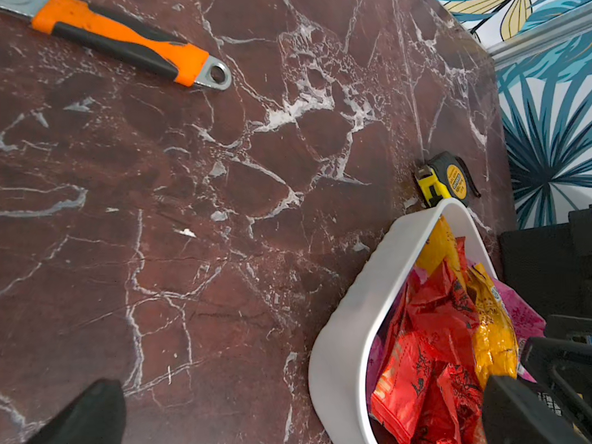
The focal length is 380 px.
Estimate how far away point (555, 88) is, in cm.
73.9
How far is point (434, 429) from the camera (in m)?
0.272
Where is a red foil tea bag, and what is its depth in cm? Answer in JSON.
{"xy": [399, 394], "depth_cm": 25.8}
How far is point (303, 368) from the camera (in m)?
0.292
